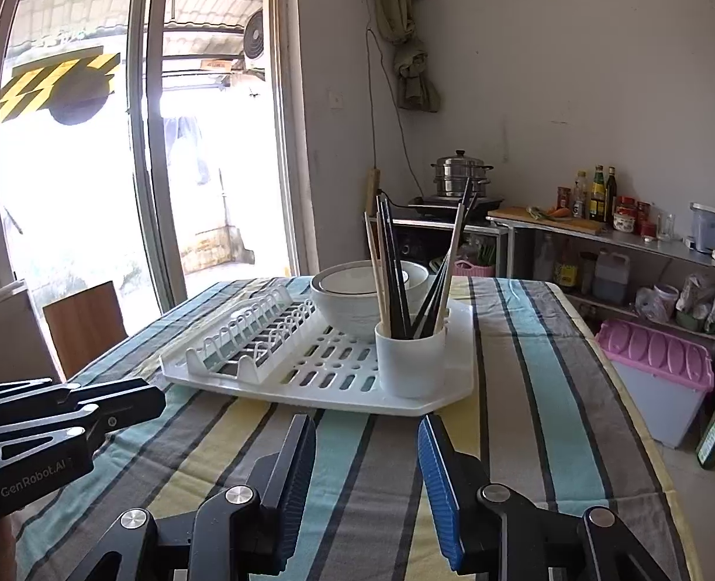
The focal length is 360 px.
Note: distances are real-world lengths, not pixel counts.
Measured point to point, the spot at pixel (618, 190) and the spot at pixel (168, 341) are 1.7 m apart.
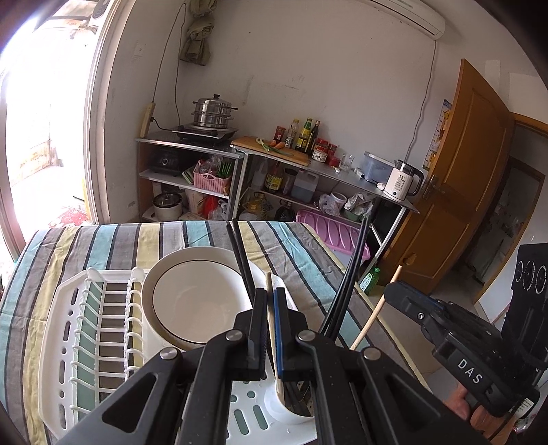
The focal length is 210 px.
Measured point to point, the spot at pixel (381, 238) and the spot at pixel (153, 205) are 1.7 m apart.
